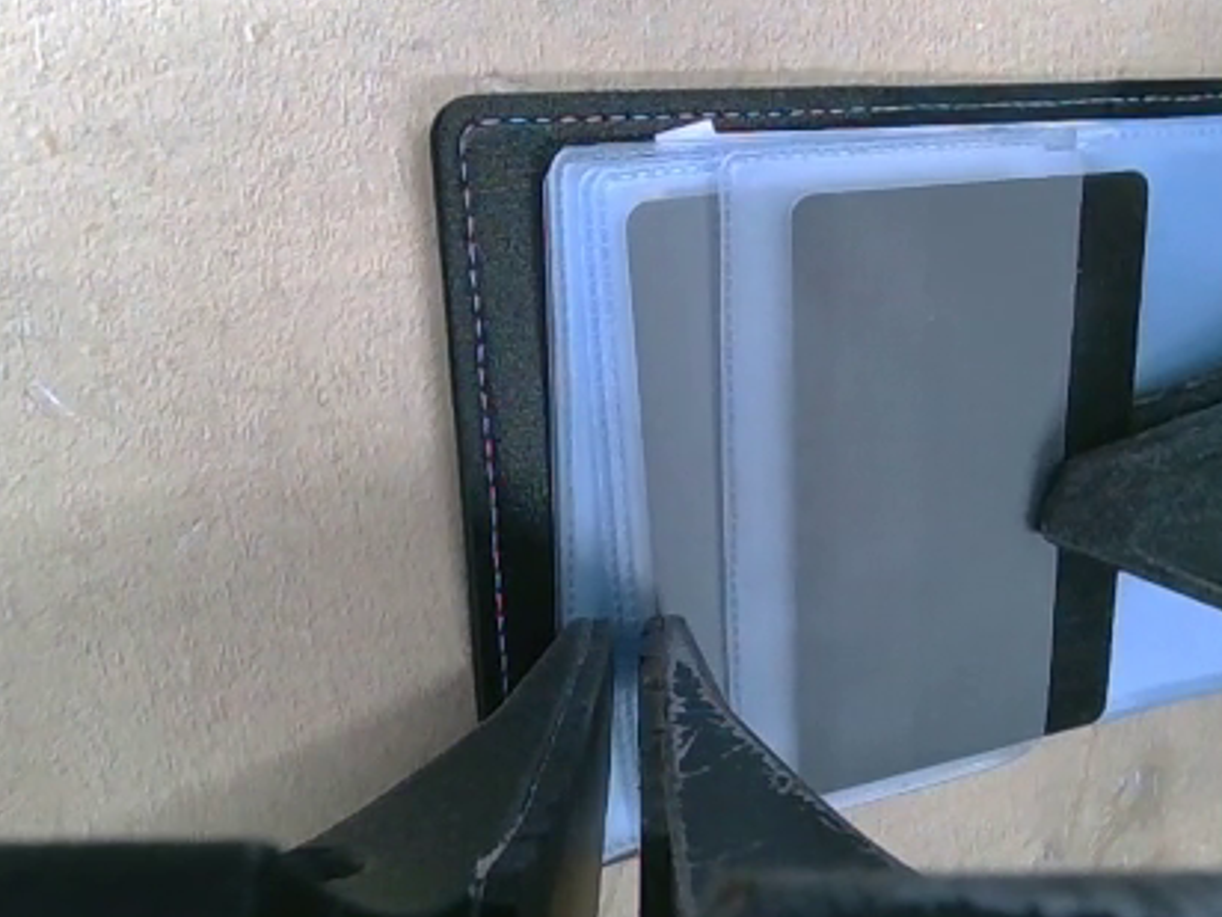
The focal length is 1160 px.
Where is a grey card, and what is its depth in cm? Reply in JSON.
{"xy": [932, 292], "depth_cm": 15.3}
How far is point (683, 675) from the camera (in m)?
0.12
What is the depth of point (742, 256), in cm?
14.1
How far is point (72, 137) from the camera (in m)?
0.12
